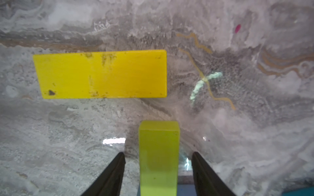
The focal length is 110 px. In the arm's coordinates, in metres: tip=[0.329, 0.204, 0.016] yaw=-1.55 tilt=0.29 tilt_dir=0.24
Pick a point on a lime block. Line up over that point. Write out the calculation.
Lime block: pixel (159, 139)
Going straight down, the gripper lands at: (157, 159)
Gap right in the image ≈ 0.002 m
Gap up in the image ≈ 0.025 m
Image right, in the arm's axes = (cos(yaw), sin(yaw)) = (cos(-1.55), sin(-1.55)) = (0.021, -1.000)
Image up, in the arm's axes = (-sin(yaw), cos(yaw)) = (1.000, 0.021)
Move = gap right × image right + gap up × image up = 0.002 × (0.021, -1.000) + 0.025 × (1.000, 0.021) = (0.025, -0.001) m
New position = tip + move = (0.329, 0.204) + (0.025, -0.001) = (0.354, 0.203) m
Distance to move = √(0.025² + (-0.001)²) = 0.025 m
Already lined up (within 0.02 m)? 0.025 ≥ 0.02, so no
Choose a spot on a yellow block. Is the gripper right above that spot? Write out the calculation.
Yellow block: pixel (101, 73)
Going straight down, the gripper lands at: (157, 159)
Gap right in the image ≈ -0.036 m
Gap up in the image ≈ 0.068 m
Image right, in the arm's axes = (cos(yaw), sin(yaw)) = (cos(-1.55), sin(-1.55)) = (0.021, -1.000)
Image up, in the arm's axes = (-sin(yaw), cos(yaw)) = (1.000, 0.021)
Move = gap right × image right + gap up × image up = -0.036 × (0.021, -1.000) + 0.068 × (1.000, 0.021) = (0.067, 0.037) m
New position = tip + move = (0.329, 0.204) + (0.067, 0.037) = (0.396, 0.241) m
Distance to move = √(0.067² + 0.037²) = 0.077 m
Lined up (within 0.02 m)? 0.077 ≥ 0.02, so no
